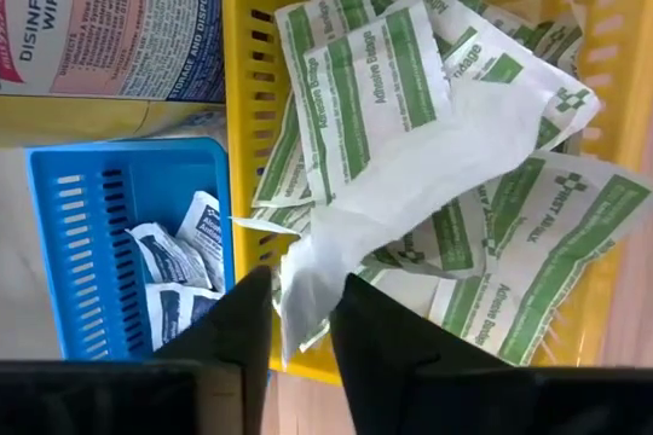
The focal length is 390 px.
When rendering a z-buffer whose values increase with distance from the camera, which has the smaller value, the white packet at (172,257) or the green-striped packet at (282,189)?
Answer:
The green-striped packet
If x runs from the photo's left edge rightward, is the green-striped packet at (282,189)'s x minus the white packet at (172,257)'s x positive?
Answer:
Yes
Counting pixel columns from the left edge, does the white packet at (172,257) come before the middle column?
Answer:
Yes
